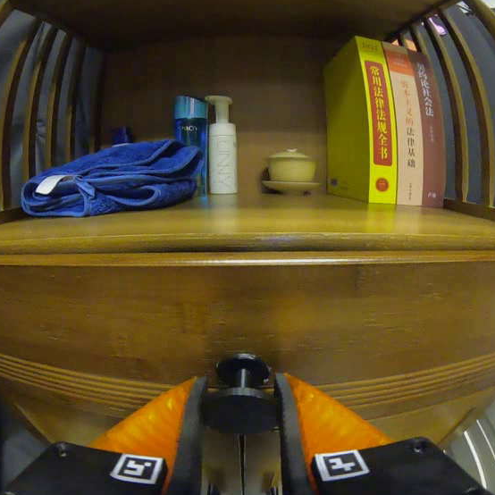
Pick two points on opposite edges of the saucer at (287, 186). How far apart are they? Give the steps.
True size ≈ 7.4 cm
Opposite edges: (266, 186), (315, 188)
Apparent size = √((315 − 266)² + (188 − 186)²) = 49 px
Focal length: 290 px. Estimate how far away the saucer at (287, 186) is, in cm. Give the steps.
Depth = focal length × true size / apparent size = 290 × 7.4 / 49 = 43.8 cm
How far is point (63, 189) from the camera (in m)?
0.24
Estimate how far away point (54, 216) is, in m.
0.26
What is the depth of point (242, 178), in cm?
49.0
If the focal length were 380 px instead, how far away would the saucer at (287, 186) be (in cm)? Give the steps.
Depth = focal length × true size / apparent size = 380 × 7.4 / 49 = 57.4 cm
